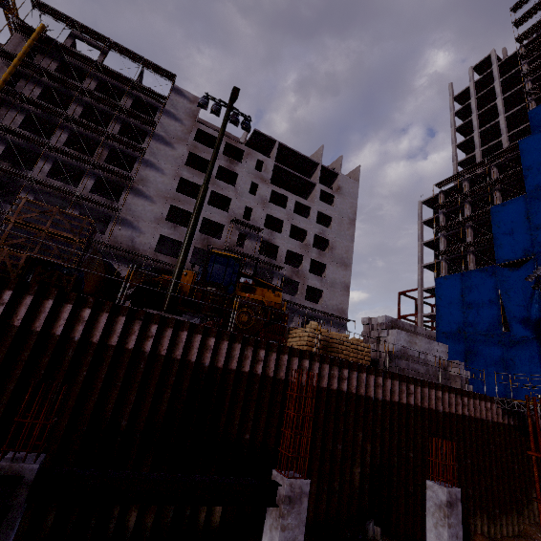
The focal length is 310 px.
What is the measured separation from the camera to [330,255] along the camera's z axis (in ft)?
149

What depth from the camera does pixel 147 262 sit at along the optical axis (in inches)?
1315

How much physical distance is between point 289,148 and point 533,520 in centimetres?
4556

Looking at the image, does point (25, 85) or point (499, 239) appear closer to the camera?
point (25, 85)

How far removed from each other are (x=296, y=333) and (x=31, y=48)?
43.0 m

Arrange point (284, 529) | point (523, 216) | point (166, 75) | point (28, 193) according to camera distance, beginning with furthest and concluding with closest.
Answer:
point (166, 75) > point (523, 216) > point (28, 193) > point (284, 529)

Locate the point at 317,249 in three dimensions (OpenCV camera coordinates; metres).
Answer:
(6.89, -3.03, 44.49)

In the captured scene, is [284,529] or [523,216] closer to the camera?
[284,529]

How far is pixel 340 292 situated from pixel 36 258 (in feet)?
128

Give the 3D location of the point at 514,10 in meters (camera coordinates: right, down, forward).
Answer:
(41.76, -44.41, 50.18)

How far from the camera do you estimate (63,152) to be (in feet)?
102

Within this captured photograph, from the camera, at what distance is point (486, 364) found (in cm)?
3395

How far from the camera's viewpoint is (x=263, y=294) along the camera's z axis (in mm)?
15477

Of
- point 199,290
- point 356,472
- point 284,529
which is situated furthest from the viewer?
point 199,290

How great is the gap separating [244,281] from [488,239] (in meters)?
37.4

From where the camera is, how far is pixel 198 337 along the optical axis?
35.0 ft

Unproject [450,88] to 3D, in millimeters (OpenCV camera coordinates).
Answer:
(35793, -36213, 59040)

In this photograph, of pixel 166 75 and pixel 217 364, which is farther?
pixel 166 75

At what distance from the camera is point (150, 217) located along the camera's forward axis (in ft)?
114

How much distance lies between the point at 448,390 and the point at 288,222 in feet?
102

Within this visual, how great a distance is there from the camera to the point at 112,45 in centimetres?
3613

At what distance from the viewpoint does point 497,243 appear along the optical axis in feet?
120

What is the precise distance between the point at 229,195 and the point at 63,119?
63.7ft
